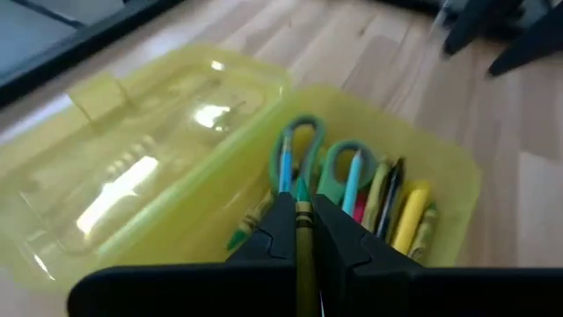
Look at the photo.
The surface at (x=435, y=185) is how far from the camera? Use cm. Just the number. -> 21.4
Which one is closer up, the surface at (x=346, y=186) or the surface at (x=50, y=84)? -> surface at (x=346, y=186)
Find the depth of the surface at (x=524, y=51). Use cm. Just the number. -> 11.9
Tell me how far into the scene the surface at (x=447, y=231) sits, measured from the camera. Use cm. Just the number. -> 19.7
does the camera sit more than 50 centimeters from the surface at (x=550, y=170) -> no
